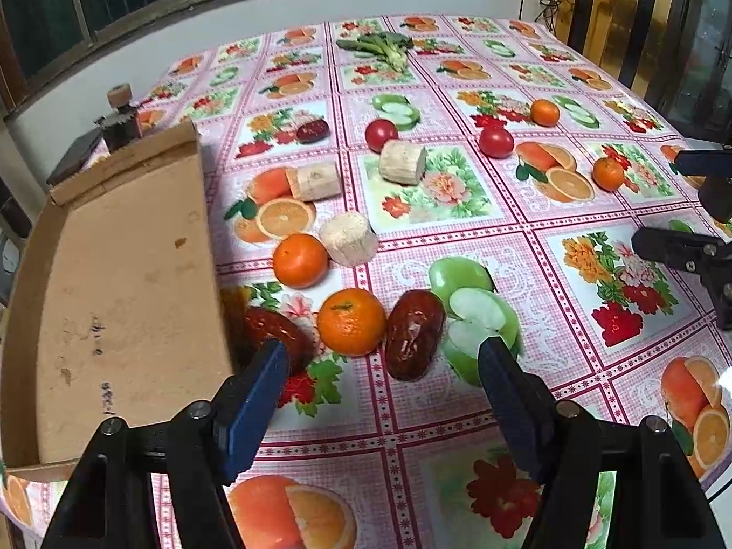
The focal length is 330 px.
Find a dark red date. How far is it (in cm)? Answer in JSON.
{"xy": [415, 321], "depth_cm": 15.7}
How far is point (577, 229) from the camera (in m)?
0.227
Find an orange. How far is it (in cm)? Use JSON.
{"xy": [352, 321], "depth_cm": 15.8}
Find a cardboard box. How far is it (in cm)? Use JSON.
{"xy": [116, 319], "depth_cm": 17.7}
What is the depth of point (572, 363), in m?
0.160
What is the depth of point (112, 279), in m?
0.199
